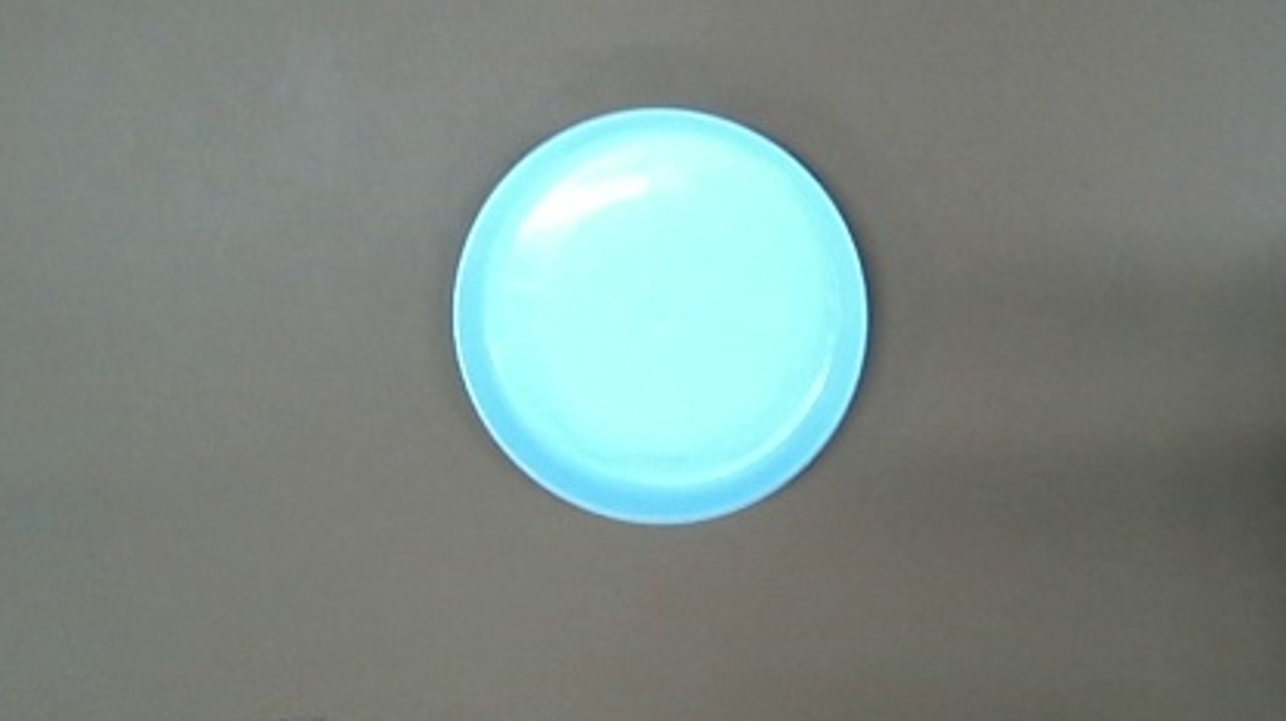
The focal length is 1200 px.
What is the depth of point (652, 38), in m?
0.540
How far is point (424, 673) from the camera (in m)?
0.571
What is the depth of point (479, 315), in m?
0.543
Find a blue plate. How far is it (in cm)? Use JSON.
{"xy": [661, 315], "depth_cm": 54.8}
